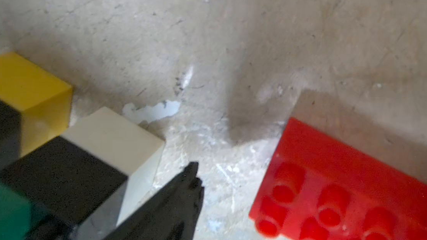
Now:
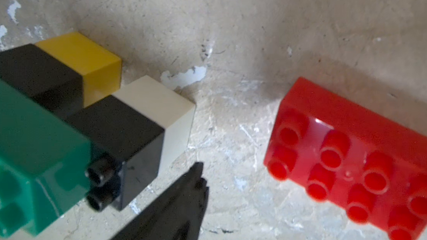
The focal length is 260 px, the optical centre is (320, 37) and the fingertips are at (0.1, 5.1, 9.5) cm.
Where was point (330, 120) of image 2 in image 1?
[327, 173]
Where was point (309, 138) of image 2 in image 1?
[304, 194]
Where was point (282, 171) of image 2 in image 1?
[272, 228]
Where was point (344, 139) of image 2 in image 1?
[343, 195]
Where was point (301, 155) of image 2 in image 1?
[294, 210]
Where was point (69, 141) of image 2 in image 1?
[2, 205]
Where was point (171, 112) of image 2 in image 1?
[136, 154]
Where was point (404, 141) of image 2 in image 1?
[404, 194]
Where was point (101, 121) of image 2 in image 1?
[46, 174]
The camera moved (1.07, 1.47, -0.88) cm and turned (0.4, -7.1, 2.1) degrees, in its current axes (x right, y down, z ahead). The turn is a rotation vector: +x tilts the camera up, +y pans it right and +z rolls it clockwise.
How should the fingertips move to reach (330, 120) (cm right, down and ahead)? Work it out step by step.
In image 1: (327, 173)
Lens distortion: small
With the camera's turn undone = (327, 173) rotated by (-0.4, 7.1, -2.1) degrees = (365, 176)
Parallax in y = 176 - 120 = 56 px
Pixels from centre = 176 - 37 = 139 px
Depth = (focal length · move down - pixels from centre · move ahead) / parallax = (260 · 1.47 - 139 · (-0.88)) / 56 = (382.2 - (-122.32)) / 56 = 504.52 / 56 = 9.0 cm
Right of the camera ≈ 0.4 cm
Down from the camera ≈ 2.7 cm
From the fingertips = (right, down, depth) - fingertips = (0.4, 2.7, 9.0) - (0.1, 5.1, 9.5) = (0.3, -2.4, -0.5) cm
Is that point where the fingertips would close? no
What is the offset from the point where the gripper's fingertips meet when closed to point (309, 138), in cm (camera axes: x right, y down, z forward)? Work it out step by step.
In image 1: (304, 194)
Lens distortion: small
With the camera's turn undone = (304, 194) rotated by (-0.4, 7.1, -2.1) degrees = (342, 197)
Parallax in y = 197 - 138 = 59 px
Pixels from centre = 197 - 37 = 160 px
Depth = (focal length · move down - pixels from centre · move ahead) / parallax = (260 · 1.47 - 160 · (-0.88)) / 59 = (382.2 - (-140.8)) / 59 = 523 / 59 = 8.9 cm
Right of the camera ≈ -0.4 cm
Down from the camera ≈ 3.2 cm
From the fingertips = (right, down, depth) - fingertips = (-0.4, 3.2, 8.9) - (0.1, 5.1, 9.5) = (-0.5, -1.9, -0.6) cm
Is that point where the fingertips would close? no
